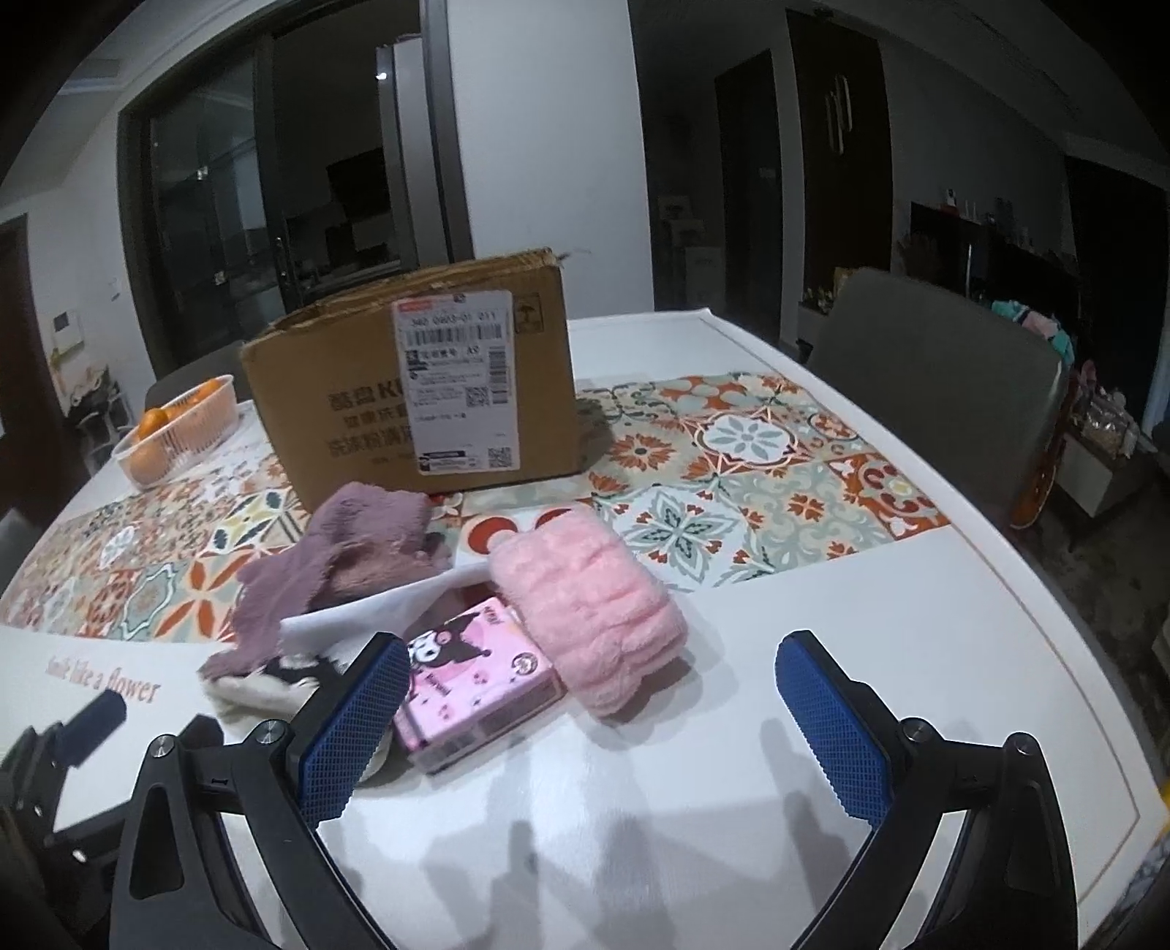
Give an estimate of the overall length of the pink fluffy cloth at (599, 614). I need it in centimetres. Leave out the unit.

7.5

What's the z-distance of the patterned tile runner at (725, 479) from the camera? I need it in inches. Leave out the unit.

12.1

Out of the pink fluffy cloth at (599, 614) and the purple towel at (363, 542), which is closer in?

pink fluffy cloth

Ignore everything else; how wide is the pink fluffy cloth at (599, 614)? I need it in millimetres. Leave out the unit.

49

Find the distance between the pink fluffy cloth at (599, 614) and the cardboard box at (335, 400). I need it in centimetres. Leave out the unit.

23.0

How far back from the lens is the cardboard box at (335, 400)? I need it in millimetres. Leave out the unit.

262

